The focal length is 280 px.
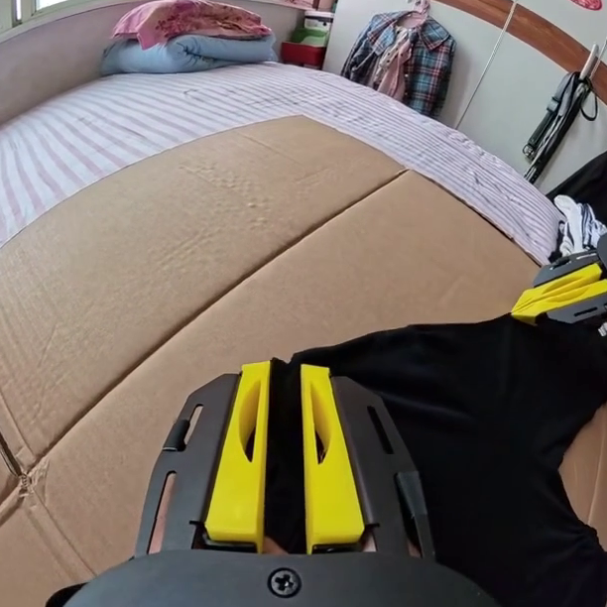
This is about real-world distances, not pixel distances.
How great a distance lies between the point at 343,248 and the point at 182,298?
0.23 meters

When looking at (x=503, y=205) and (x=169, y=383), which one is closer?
(x=169, y=383)

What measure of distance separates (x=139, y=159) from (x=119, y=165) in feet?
0.13

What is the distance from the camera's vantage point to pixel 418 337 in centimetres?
31.9

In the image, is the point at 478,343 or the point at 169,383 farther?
the point at 478,343

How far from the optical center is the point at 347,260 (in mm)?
385

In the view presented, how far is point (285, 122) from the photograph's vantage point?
0.66m

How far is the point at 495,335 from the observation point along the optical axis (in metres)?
0.36

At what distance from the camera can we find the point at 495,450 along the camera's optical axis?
254mm

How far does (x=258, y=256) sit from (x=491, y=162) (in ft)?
4.33

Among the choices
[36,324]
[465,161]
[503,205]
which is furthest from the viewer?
[465,161]

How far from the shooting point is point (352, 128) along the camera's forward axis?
0.81m

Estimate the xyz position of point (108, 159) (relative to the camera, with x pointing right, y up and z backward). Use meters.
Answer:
(-0.393, 0.331, -0.472)

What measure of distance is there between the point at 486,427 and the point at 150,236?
0.48 meters

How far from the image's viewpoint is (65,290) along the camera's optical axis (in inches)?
10.58

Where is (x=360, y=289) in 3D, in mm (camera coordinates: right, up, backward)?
(73, 20, -359)

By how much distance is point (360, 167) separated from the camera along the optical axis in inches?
22.71

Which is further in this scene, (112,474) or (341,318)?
(341,318)

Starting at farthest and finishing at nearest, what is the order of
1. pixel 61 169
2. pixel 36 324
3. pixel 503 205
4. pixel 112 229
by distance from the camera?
pixel 503 205, pixel 61 169, pixel 112 229, pixel 36 324

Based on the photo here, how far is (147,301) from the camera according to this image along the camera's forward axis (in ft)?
0.93

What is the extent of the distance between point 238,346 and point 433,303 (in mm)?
273

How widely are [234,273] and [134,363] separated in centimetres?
15.5

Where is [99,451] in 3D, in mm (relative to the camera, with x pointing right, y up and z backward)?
(-184, -125, -182)
